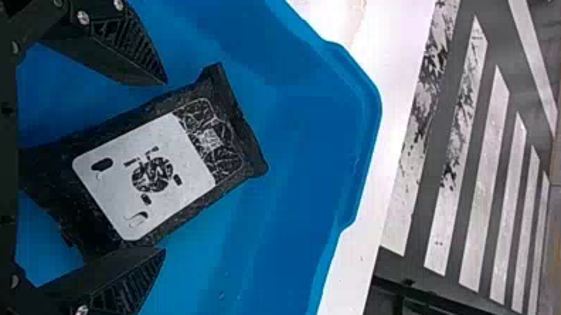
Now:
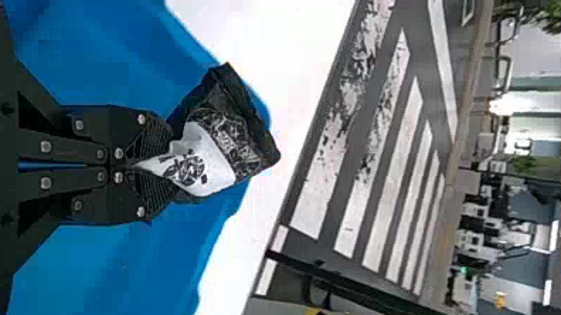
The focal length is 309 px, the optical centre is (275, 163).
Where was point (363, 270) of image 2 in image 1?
[461, 289]
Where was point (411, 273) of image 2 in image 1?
[521, 292]
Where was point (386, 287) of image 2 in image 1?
[490, 308]
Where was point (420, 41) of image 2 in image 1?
[497, 26]
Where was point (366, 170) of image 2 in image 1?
[450, 176]
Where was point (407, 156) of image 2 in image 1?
[498, 157]
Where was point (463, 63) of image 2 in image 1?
[556, 43]
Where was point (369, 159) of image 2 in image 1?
[452, 163]
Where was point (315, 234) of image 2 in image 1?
[401, 250]
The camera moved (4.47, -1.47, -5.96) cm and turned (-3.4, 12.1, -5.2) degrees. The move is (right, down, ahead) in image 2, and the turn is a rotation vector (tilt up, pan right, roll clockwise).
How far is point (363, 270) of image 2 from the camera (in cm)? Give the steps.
Same point in image 1: (461, 289)
Lens distortion: small
Corrected for the turn = (461, 289) rotated by (3.4, -12.1, 5.2) degrees = (369, 270)
Shift in x = 369 - 363 = 6 px, too small to triangulate
Depth ~ 303.5 cm
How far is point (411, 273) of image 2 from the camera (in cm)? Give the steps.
Same point in image 1: (521, 292)
Lens distortion: small
Corrected for the turn = (521, 292) rotated by (3.4, -12.1, 5.2) degrees = (415, 273)
Shift in x = 415 - 411 = 4 px, too small to triangulate
Depth ~ 473.6 cm
